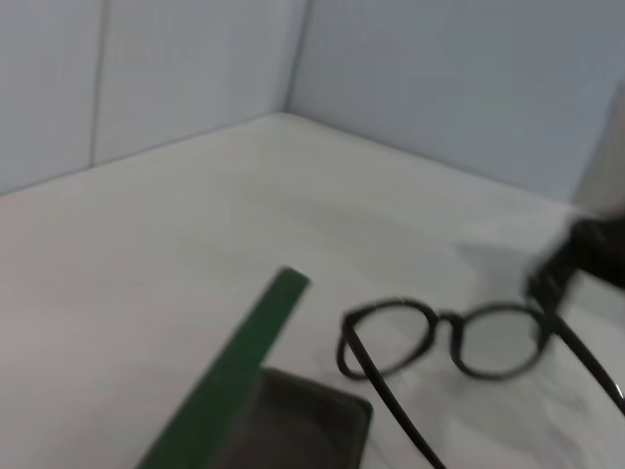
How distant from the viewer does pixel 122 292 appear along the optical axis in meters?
0.389

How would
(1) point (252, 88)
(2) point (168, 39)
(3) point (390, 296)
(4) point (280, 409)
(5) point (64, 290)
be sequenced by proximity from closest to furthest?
(4) point (280, 409), (5) point (64, 290), (3) point (390, 296), (2) point (168, 39), (1) point (252, 88)

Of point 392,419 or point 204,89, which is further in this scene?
point 204,89

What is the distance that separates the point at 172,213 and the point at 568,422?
31.3cm

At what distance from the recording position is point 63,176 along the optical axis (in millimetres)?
510

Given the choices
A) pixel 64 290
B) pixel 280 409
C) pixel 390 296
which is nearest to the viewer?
pixel 280 409

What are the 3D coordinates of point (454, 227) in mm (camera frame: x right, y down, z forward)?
(137, -7, 624)

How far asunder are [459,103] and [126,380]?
1.915 ft

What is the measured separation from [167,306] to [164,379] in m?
0.068

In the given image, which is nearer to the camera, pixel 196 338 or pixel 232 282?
pixel 196 338

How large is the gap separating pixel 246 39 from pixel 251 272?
1.135 ft

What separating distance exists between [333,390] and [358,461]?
0.147ft

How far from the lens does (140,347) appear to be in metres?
0.348

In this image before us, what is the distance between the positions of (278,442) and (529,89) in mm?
592

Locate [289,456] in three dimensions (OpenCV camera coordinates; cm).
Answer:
(-1.1, 10.1, 29.1)

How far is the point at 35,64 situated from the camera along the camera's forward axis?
0.439 meters

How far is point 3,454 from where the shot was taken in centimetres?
26.6

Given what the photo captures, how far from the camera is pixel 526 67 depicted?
0.747m

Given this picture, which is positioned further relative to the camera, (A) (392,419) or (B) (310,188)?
(B) (310,188)

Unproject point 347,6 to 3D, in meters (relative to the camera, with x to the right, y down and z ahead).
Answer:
(0.042, -0.279, 0.796)

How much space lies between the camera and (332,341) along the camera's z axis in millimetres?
396

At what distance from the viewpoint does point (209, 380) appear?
0.214 meters

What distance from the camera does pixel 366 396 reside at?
0.354 metres
